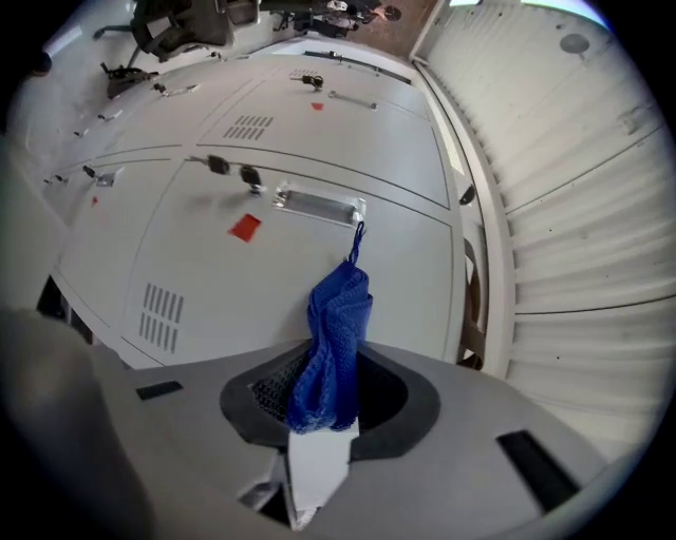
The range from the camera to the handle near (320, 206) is 174mm.
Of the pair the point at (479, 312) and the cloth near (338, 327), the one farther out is the point at (479, 312).
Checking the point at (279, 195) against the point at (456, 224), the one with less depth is the point at (279, 195).
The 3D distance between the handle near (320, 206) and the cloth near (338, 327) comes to 132mm.
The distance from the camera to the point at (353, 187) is 188mm.
